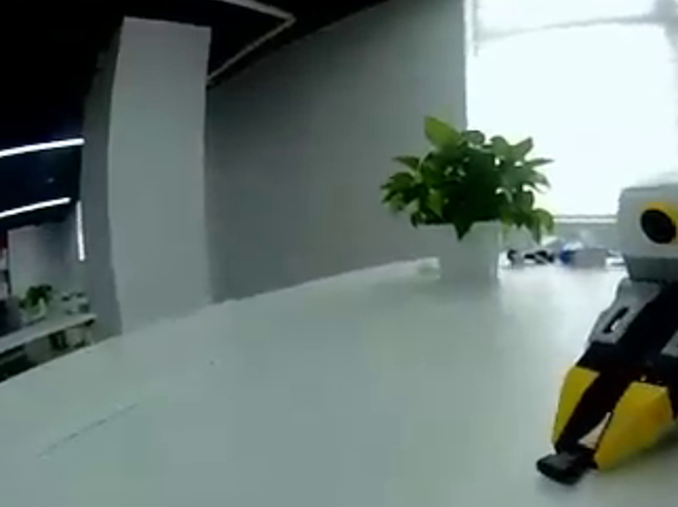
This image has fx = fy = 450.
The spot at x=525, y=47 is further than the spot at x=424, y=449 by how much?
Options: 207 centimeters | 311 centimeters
207 centimeters
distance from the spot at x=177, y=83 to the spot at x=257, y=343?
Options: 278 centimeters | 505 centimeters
278 centimeters
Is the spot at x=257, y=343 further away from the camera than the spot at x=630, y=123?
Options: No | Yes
No
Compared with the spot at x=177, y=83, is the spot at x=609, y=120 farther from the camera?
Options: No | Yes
No
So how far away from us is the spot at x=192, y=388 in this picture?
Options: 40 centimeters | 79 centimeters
40 centimeters
